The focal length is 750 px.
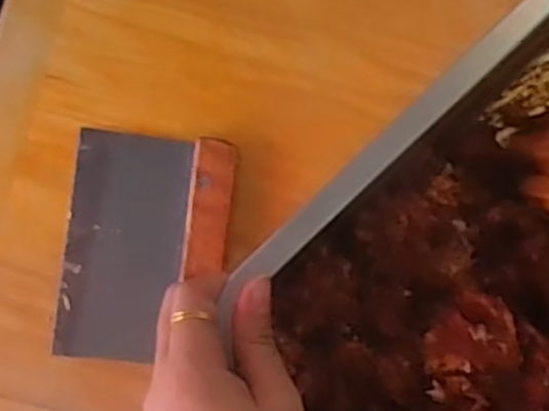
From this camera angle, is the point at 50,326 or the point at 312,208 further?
the point at 50,326

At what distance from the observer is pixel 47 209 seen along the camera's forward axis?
1.672 ft

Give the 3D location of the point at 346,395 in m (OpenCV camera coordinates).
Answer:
(0.037, 0.099, 0.394)

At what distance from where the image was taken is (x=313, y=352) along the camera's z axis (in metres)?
0.397

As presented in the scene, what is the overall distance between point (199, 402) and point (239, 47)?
27.3cm

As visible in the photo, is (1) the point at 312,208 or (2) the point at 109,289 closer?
(1) the point at 312,208

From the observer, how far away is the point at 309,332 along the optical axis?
398 millimetres

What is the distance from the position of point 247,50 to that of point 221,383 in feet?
0.865

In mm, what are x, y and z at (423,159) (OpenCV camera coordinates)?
(87, -27, 444)

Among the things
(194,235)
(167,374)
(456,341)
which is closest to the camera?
(167,374)

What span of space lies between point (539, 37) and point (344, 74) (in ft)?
0.420

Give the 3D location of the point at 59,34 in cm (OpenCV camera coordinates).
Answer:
(-14.8, -11.8, 51.4)

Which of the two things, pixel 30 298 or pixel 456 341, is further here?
pixel 30 298

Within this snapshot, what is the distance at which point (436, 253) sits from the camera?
0.419m

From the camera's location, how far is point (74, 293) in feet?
1.670

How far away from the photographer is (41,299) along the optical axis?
504mm

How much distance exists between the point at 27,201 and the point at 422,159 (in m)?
0.267

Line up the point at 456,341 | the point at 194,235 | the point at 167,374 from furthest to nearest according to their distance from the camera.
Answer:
the point at 194,235 > the point at 456,341 > the point at 167,374

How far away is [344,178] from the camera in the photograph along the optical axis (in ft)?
1.167

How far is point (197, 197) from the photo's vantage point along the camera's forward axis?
492 millimetres

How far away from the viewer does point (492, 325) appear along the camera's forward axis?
14.98 inches

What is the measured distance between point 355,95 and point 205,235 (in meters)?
0.135
